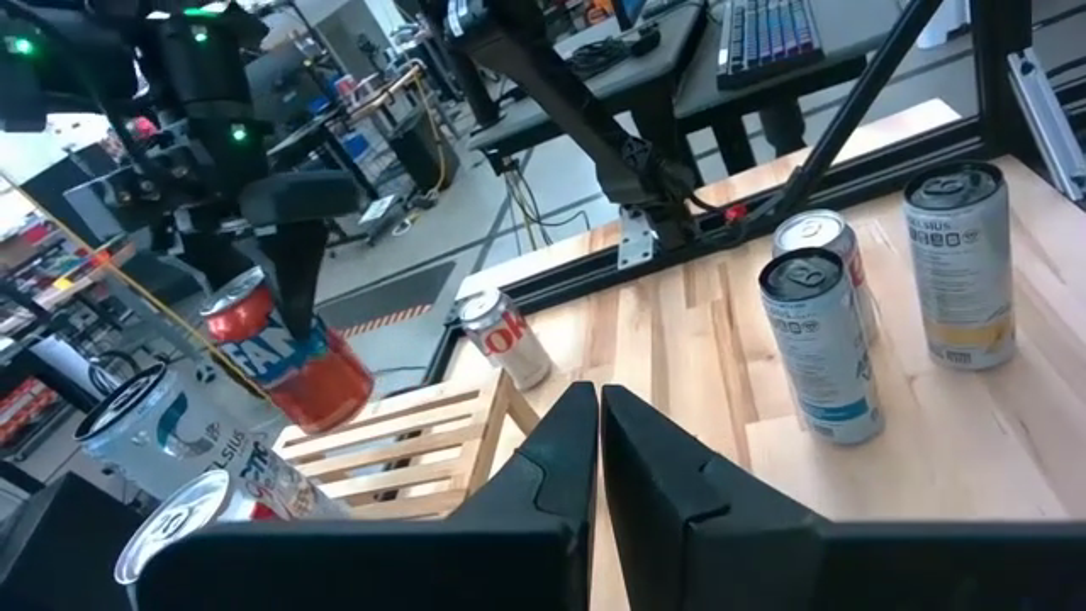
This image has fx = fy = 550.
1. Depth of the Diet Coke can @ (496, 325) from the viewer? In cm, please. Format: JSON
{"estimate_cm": 62.4}
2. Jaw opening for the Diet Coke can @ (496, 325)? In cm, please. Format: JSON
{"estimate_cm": 6.1}
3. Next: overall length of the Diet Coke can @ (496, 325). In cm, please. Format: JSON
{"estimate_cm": 13.2}
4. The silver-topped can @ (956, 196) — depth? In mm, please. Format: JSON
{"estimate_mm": 354}
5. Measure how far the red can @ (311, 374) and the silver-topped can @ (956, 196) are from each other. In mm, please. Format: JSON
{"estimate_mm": 448}
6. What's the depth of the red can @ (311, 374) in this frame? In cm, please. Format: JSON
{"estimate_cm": 38.3}
